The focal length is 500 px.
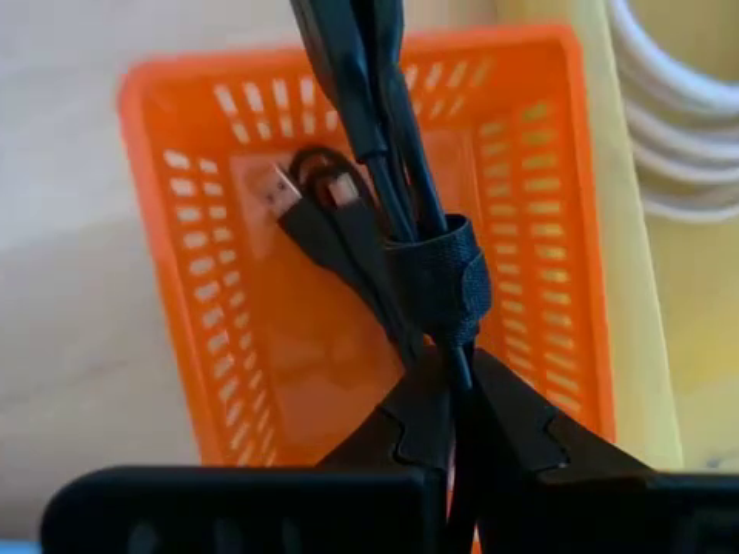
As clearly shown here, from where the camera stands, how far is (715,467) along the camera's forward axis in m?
0.22

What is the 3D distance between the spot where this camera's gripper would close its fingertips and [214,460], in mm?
67

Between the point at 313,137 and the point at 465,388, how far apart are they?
0.356 ft

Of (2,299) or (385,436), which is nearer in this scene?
(385,436)

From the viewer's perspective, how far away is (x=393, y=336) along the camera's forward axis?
0.582 ft

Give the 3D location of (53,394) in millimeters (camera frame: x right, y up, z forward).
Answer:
(-107, -40, 175)

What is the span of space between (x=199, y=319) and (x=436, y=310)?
7.2cm

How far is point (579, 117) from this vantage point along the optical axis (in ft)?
0.41

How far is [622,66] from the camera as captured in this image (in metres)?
0.15

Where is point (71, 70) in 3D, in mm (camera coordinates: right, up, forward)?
(-93, 65, 162)

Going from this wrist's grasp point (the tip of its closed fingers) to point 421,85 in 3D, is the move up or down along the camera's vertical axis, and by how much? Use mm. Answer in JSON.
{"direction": "up", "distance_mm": 73}

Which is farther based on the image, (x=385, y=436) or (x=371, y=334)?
(x=371, y=334)

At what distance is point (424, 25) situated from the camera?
0.571 ft

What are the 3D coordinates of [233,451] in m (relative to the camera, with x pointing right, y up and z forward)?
(-0.037, -0.048, 0.139)

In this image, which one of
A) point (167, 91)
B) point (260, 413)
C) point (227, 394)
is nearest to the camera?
point (167, 91)

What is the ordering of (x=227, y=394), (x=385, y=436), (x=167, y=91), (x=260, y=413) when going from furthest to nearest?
(x=260, y=413) → (x=227, y=394) → (x=167, y=91) → (x=385, y=436)

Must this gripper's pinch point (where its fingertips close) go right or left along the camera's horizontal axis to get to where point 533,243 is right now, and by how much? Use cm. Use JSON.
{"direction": "right", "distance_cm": 3.4}

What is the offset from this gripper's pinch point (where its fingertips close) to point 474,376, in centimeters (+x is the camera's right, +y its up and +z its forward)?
(0.1, 0.2, -2.1)

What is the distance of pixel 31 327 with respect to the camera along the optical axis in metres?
0.17

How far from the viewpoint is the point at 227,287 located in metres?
0.16

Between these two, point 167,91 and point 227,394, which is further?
point 227,394

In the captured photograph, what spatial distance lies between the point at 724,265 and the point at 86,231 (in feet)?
0.81

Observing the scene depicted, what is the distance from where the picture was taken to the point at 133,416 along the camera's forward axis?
0.18 metres

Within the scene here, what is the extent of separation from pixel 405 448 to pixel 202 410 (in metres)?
0.08

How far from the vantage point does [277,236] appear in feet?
0.57

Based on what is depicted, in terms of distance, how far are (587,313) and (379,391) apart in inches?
3.27

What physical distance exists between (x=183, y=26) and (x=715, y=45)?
19.8cm
